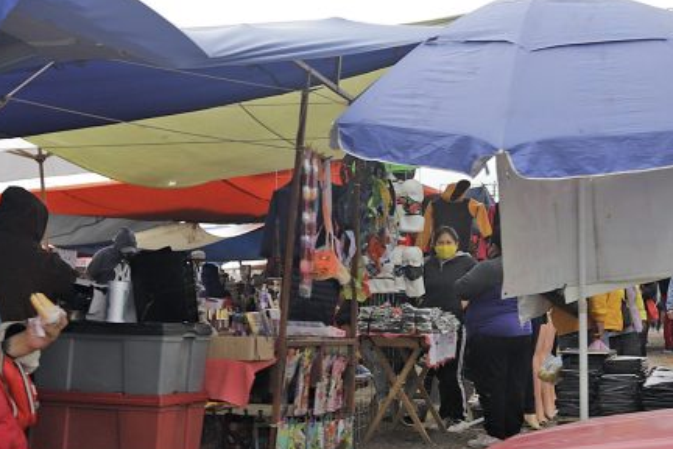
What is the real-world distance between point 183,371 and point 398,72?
1803 mm

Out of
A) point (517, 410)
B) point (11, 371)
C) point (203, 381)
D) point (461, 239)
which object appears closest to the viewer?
point (11, 371)

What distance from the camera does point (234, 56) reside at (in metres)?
5.92

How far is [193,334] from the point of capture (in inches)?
228

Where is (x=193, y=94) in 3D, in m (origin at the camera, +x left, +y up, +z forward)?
(0.83, 0.75, 7.13)

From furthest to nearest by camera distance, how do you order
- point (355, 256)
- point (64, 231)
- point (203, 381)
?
point (64, 231) > point (355, 256) > point (203, 381)

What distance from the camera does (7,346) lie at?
16.6 feet

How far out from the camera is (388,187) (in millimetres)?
8874

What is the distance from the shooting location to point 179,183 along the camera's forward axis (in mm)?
10790

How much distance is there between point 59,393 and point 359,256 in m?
2.57

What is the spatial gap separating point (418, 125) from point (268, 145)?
371 centimetres

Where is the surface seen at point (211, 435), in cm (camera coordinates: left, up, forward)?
(72, -121, 694)

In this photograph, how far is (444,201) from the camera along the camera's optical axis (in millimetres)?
11998

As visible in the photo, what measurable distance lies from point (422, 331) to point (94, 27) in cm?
649

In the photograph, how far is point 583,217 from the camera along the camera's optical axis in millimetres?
6480

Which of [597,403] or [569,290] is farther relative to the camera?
[597,403]

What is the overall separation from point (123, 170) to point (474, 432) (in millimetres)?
4049

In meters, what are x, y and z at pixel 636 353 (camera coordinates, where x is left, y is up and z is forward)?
(-3.57, -1.53, 14.39)

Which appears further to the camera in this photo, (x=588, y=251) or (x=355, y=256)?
(x=355, y=256)

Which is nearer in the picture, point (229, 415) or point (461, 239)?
point (229, 415)

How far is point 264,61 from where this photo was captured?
6.06 meters

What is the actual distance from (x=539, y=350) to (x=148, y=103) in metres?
5.84

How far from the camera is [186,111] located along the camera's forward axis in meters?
7.39
